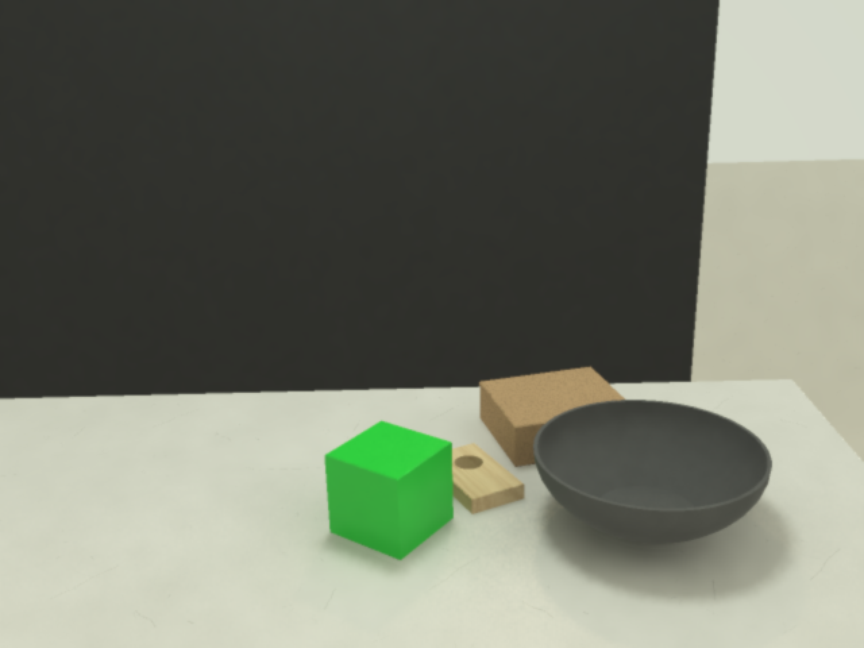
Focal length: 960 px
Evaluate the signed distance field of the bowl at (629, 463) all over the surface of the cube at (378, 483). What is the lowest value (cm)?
4.8
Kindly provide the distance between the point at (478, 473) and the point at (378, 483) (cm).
9.8
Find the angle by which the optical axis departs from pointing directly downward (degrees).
69
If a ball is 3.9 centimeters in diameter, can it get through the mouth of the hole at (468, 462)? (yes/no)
no
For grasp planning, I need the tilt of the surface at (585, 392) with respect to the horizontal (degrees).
0
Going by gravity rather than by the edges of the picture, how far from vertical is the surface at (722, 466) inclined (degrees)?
43
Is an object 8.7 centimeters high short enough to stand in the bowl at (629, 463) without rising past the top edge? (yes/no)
no
